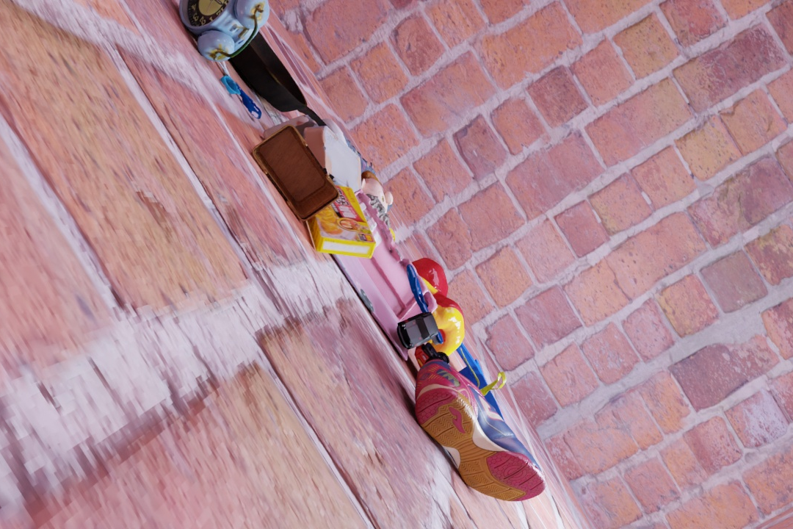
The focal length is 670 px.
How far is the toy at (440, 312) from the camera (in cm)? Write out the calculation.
Endpoints: (425, 257), (451, 354)
Actual span ~ 18.7 cm
Span in the image = sqrt((451 - 425)**2 + (354 - 257)**2) = 100 px
Depth = focal length * actual span / span in the image = 670 * 18.7 / 100 = 125.3 cm
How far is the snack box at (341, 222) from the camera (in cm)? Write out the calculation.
Endpoints: (341, 186), (341, 255)
Actual span ~ 9.3 cm
Span in the image = 255 - 186 = 69 px
Depth = focal length * actual span / span in the image = 670 * 9.3 / 69 = 90.3 cm
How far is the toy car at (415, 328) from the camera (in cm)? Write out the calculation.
Endpoints: (398, 338), (436, 322)
Actual span ~ 5.9 cm
Span in the image = sqrt((436 - 398)**2 + (338 - 322)**2) = 41 px
Depth = focal length * actual span / span in the image = 670 * 5.9 / 41 = 96.4 cm
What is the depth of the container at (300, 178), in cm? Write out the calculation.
Endpoints: (269, 136), (321, 209)
Actual span ~ 11.4 cm
Span in the image = sqrt((321 - 269)**2 + (209 - 136)**2) = 90 px
Depth = focal length * actual span / span in the image = 670 * 11.4 / 90 = 84.9 cm
